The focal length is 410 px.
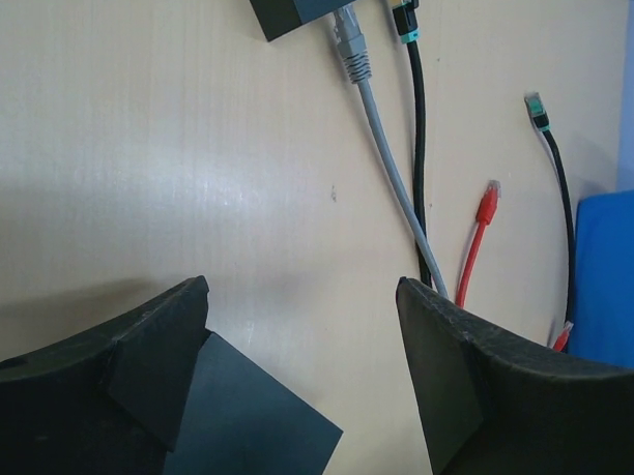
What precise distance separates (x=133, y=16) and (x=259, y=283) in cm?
11.9

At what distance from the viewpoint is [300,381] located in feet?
0.701

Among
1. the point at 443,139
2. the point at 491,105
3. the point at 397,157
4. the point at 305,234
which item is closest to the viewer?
the point at 305,234

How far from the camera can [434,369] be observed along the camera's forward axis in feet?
0.342

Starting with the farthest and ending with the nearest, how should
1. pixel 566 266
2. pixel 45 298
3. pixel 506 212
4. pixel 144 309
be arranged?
pixel 566 266 → pixel 506 212 → pixel 45 298 → pixel 144 309

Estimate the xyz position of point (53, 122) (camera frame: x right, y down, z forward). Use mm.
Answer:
(-87, -38, 133)

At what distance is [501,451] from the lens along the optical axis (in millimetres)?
70

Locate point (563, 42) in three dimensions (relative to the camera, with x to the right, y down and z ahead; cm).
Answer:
(28.6, -22.7, 46.8)

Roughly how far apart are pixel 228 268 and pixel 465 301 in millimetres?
228

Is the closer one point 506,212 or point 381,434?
point 381,434

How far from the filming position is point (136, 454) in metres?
0.091

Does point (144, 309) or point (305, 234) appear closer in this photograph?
point (144, 309)

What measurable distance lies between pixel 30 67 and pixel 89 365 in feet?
0.350

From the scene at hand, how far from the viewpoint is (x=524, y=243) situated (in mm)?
418

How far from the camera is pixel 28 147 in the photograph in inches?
5.06

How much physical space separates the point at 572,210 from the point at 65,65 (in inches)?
22.60

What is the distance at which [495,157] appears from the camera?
0.361 meters

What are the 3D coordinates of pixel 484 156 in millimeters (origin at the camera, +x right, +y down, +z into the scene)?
(143, -69, 345)

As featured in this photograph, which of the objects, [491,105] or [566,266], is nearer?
[491,105]

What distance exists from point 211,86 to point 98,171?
5.9 cm

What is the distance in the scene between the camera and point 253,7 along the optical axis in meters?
0.182

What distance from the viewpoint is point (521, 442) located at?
0.064m

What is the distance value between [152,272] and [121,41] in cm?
8.6
